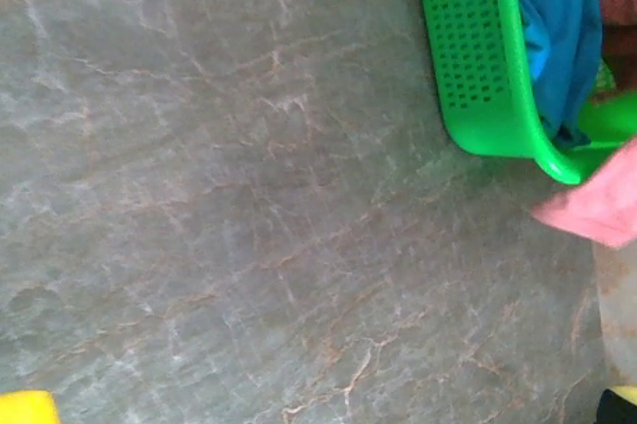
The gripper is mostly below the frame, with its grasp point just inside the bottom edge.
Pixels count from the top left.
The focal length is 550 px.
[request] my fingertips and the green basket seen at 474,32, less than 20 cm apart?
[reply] no
